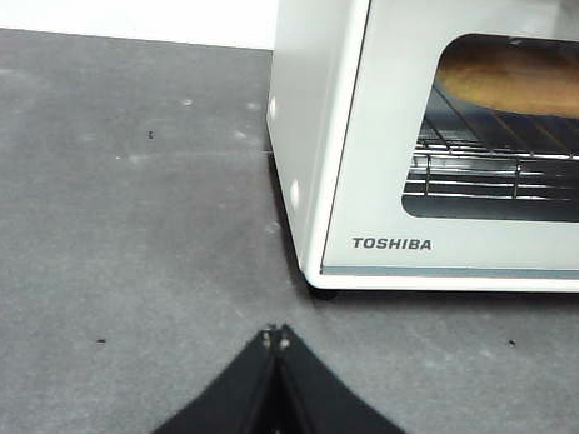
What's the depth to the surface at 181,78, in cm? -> approx. 59.6 centimeters
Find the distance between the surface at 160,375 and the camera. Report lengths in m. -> approx. 0.260 meters
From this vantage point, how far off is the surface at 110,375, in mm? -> approx. 257 millimeters
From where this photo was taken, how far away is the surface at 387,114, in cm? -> approx. 24.3 centimeters
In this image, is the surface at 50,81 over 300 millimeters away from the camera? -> yes
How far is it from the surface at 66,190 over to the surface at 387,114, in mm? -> approx. 240 millimeters
